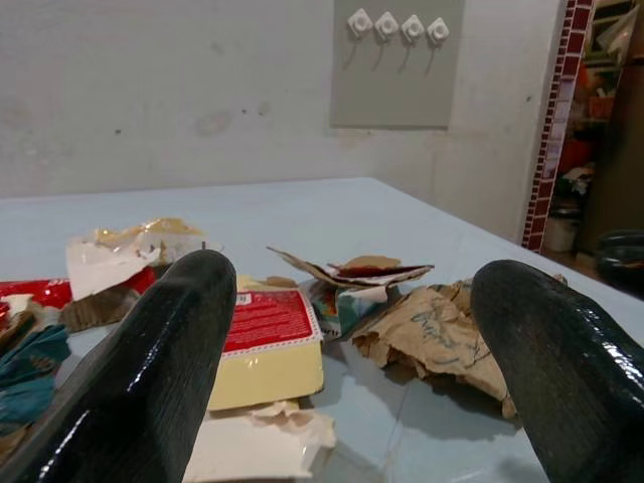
> The yellow carton near (268, 343): less than 50 centimetres from camera? True or false?
true
> What's the depth of the torn white scrap near (262, 443) in this frame? Roughly is fine. Don't use digits.
twenty centimetres
> The surface at (156, 129) is how far from the camera? Roughly is fine. Don't use digits.
eighty-three centimetres
> Need depth of the surface at (7, 240) from the camera. Roughly is fine. Don't use digits.
fifty-three centimetres
